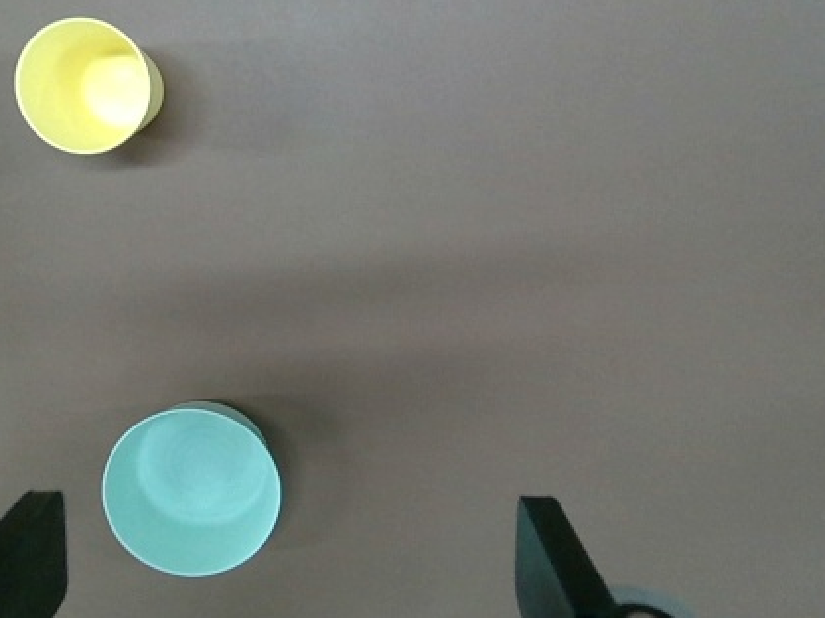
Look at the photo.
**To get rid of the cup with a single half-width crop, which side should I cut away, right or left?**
left

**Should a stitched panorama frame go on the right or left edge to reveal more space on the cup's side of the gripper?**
left

